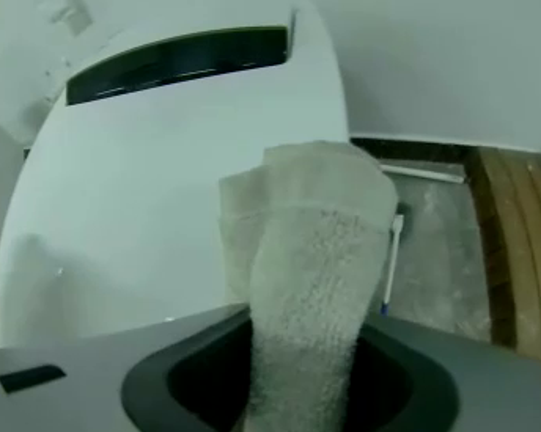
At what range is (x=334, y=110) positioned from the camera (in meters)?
0.157

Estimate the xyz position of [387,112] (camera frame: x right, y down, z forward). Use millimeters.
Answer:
(293, -259, 520)

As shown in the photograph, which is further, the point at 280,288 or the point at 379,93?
the point at 379,93

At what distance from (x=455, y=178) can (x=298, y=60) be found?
0.669 metres

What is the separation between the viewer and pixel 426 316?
477 mm

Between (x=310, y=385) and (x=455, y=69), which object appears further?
(x=455, y=69)

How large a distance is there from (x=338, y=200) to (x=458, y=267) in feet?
2.065

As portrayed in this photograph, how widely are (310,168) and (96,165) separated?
0.210 meters

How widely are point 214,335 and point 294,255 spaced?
0.128 ft

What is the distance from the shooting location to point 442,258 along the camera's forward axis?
52.0 cm

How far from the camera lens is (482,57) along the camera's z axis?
0.316 meters

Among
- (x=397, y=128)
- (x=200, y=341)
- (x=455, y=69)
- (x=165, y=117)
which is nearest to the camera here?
(x=200, y=341)

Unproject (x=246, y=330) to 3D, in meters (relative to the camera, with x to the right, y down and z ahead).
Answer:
(-0.010, 0.043, 0.087)

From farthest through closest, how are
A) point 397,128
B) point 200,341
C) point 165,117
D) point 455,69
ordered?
1. point 397,128
2. point 455,69
3. point 165,117
4. point 200,341

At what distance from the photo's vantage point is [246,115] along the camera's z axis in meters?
0.173

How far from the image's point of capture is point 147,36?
0.207 m

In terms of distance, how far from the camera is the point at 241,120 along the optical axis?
0.569 feet

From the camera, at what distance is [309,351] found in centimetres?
7.6

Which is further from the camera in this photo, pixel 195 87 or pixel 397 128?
pixel 397 128

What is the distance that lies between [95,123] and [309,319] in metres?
0.273

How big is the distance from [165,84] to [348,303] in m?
0.237

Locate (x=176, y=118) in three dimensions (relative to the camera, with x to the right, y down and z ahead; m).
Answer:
(-0.081, -0.081, 0.187)

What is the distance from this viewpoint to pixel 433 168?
0.618m
